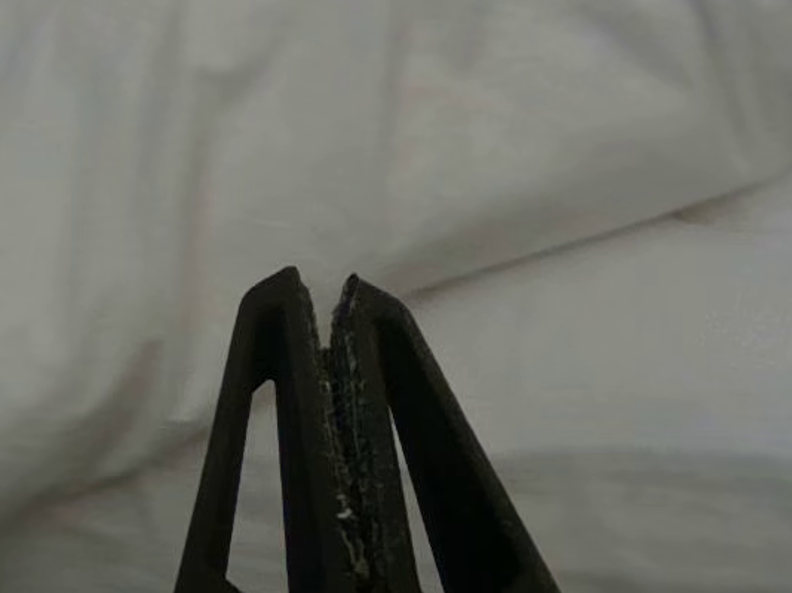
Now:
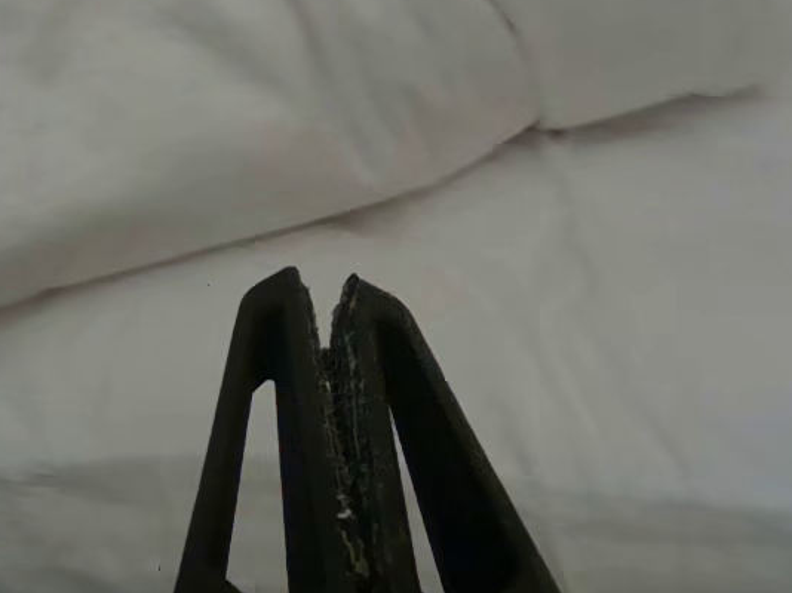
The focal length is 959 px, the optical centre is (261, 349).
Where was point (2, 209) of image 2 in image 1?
[438, 200]
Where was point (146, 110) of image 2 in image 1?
[561, 100]
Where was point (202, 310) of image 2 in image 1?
[590, 303]
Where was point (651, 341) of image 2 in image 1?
out of view
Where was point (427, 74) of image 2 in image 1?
out of view
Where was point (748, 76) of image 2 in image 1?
out of view
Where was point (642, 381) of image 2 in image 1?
out of view
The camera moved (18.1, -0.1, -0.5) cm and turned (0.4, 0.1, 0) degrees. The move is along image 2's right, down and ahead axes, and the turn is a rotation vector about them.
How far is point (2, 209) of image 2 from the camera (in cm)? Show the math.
Match in image 1: (438, 200)
Lens distortion: small
With the camera's turn undone = (438, 200) rotated by (-0.4, -0.1, 0) degrees = (436, 207)
Parallax in x = 436 - 2 = 434 px
Pixels from centre = 436 - 261 = 175 px
Depth = (focal length × move right - pixels from centre × move ahead) / parallax = (959 × 18.1 - 175 × (-0.5)) / 434 = (17357.9 - (-87.5)) / 434 = 17445.4 / 434 = 40.2 cm
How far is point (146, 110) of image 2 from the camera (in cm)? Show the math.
Match in image 1: (561, 100)
Lens distortion: small
With the camera's turn undone = (561, 100) rotated by (-0.4, -0.1, 0) degrees = (559, 107)
Parallax in x = 559 - 146 = 413 px
Pixels from centre = 559 - 261 = 298 px
Depth = (focal length × move right - pixels from centre × move ahead) / parallax = (959 × 18.1 - 298 × (-0.5)) / 413 = (17357.9 - (-149)) / 413 = 17506.9 / 413 = 42.4 cm
